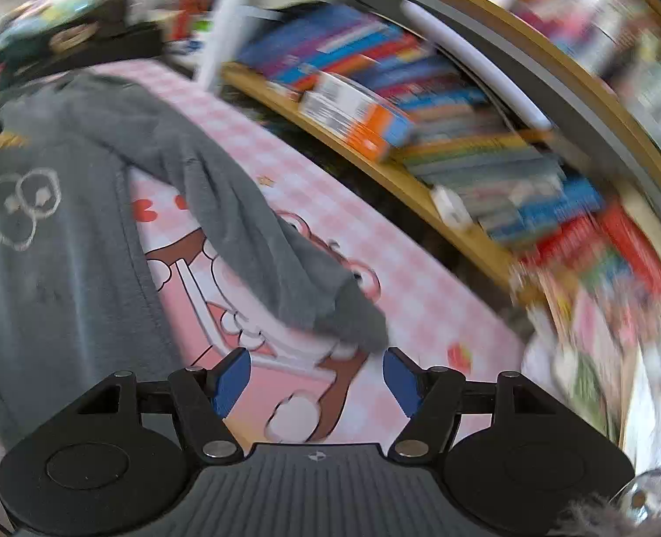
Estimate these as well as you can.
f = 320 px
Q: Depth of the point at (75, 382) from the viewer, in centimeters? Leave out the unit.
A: 15.1
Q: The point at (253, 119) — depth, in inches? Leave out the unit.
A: 21.0
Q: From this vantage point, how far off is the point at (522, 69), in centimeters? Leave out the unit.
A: 37.3
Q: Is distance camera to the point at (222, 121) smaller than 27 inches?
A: yes
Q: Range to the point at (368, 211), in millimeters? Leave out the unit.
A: 433
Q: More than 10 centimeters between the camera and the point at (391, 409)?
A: yes
